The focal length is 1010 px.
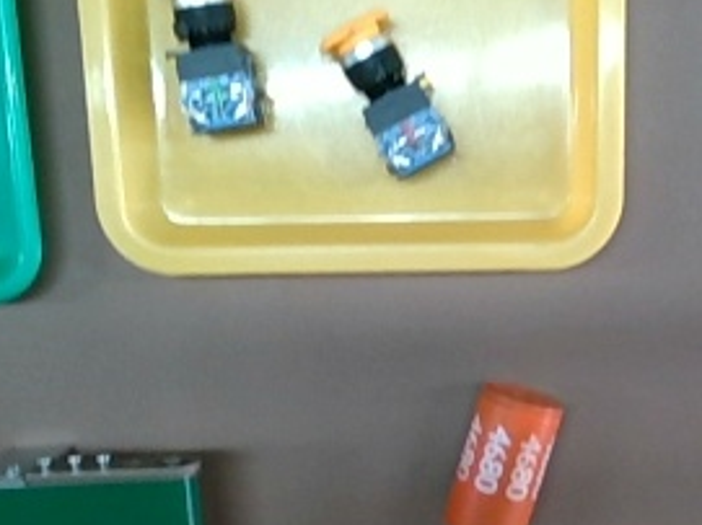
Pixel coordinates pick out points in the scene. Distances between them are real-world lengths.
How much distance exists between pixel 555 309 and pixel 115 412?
247mm

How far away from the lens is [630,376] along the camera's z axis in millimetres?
531

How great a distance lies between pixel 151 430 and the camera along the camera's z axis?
1.855 feet

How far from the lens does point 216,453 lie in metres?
0.562

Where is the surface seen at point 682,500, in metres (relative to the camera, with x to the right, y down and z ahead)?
(0.185, 0.133, 0.532)

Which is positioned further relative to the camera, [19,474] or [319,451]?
[319,451]

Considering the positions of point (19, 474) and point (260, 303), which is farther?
point (260, 303)

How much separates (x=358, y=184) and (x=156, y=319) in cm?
13.1

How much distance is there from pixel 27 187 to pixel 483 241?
0.231 m

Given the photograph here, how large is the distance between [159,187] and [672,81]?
272 millimetres

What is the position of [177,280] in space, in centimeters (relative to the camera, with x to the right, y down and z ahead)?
(-9.1, 1.1, 55.7)

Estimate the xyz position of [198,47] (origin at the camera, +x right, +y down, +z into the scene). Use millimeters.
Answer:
(-72, -103, 523)

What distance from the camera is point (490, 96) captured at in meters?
0.532

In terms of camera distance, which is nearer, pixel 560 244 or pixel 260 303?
pixel 560 244

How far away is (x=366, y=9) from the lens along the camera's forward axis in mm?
536

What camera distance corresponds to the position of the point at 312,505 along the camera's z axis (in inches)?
21.98

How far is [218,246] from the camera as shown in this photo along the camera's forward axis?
535mm

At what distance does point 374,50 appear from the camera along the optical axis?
1.685 feet

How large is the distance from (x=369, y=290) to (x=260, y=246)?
6.1cm

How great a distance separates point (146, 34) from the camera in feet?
1.790

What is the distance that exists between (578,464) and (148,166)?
27.7cm
